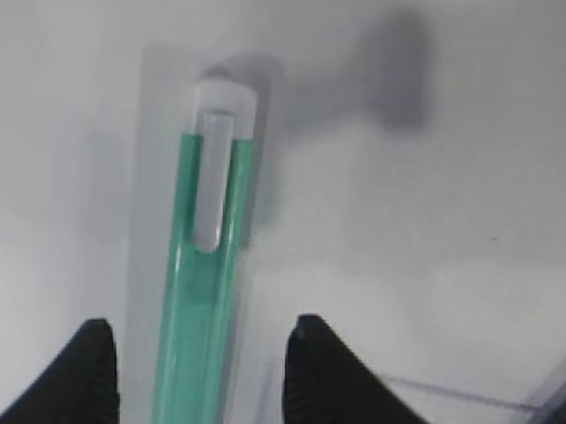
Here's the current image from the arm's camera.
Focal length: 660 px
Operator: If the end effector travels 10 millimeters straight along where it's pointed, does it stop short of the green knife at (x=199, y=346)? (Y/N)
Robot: Y
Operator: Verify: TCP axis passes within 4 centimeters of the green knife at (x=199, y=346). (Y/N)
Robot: Y
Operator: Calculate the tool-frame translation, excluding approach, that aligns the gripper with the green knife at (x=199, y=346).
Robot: right 1 millimeter and down 21 millimeters
